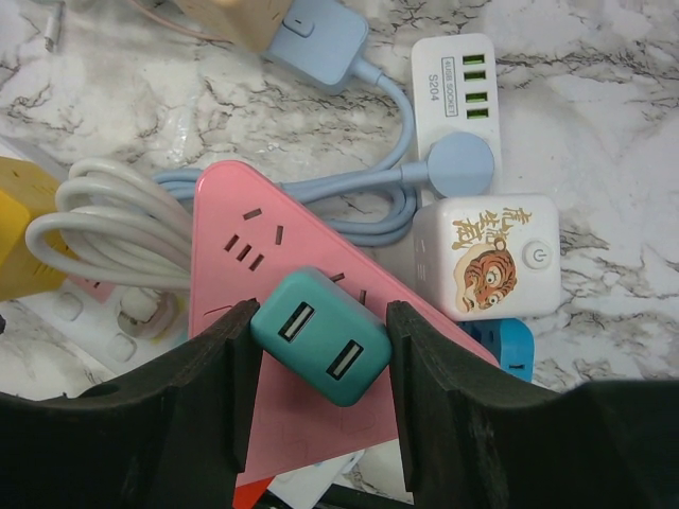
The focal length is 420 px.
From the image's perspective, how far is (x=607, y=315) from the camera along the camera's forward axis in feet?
0.907

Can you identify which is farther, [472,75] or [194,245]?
[472,75]

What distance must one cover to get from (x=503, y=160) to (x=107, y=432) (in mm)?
273

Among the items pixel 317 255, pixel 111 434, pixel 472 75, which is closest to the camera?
pixel 111 434

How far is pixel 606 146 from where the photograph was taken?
27.0 centimetres

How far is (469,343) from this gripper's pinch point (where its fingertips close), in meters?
0.061

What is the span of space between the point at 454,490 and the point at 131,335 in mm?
216

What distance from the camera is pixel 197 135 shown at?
277mm

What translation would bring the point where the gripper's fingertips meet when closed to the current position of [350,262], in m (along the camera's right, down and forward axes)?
(0.009, -0.017, 0.016)

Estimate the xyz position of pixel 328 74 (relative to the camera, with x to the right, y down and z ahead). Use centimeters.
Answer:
(-0.8, -10.6, 24.2)

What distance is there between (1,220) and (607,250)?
346 millimetres

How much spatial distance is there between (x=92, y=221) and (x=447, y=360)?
0.159m

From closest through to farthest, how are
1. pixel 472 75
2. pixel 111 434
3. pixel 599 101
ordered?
pixel 111 434, pixel 472 75, pixel 599 101

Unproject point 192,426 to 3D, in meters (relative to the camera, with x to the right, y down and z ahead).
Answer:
(-0.028, 0.031, 0.076)

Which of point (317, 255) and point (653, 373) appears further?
point (653, 373)

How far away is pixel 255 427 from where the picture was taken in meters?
0.167

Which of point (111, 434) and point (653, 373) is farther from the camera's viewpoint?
point (653, 373)

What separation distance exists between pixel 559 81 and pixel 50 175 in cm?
32.7

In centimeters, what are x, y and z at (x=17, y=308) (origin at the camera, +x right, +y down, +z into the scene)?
(-22.8, 3.6, 28.9)

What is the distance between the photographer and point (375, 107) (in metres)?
0.273

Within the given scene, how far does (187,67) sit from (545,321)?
0.294 m

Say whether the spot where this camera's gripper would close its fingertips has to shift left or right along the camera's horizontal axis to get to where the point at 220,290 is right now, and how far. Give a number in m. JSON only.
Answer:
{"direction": "left", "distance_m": 0.043}

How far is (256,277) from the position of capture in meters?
0.167

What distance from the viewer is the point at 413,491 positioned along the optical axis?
99mm

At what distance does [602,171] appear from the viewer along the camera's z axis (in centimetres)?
27.1

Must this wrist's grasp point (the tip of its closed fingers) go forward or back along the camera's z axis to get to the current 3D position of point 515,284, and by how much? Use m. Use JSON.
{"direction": "forward", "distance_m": 0.037}

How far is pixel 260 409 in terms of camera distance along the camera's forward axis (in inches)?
6.55
